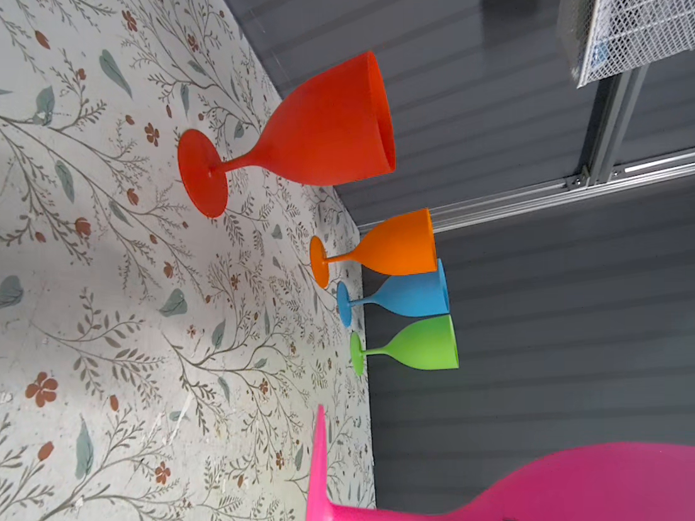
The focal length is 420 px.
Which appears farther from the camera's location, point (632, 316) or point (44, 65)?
point (632, 316)

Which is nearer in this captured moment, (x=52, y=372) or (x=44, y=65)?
(x=52, y=372)

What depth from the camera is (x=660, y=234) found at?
84.4 centimetres

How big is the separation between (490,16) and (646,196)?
48.3cm

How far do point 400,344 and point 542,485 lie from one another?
600mm

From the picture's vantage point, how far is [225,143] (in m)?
0.44

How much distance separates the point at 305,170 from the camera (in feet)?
1.12

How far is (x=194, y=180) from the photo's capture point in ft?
1.19

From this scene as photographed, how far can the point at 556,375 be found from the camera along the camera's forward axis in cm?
79.6

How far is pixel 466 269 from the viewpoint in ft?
3.02

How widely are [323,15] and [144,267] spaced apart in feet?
1.41

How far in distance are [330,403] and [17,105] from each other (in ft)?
1.62

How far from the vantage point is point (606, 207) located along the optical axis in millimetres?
889

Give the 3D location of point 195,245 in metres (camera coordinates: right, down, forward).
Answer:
(-0.131, -0.012, 0.350)

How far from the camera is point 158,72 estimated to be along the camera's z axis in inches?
13.67

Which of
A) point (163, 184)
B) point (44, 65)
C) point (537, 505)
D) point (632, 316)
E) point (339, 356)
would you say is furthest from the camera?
point (632, 316)

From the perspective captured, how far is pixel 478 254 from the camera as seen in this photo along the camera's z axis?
925mm

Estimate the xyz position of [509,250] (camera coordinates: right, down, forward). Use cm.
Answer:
(31.2, -1.3, 91.0)

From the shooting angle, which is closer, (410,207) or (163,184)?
(163,184)

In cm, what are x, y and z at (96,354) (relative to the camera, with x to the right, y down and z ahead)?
(-15.1, 5.2, 23.0)

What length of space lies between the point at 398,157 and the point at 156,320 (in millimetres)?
618

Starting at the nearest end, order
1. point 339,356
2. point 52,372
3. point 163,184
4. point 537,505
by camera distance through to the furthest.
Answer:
point 537,505 → point 52,372 → point 163,184 → point 339,356

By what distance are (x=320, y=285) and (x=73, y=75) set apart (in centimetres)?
43.4
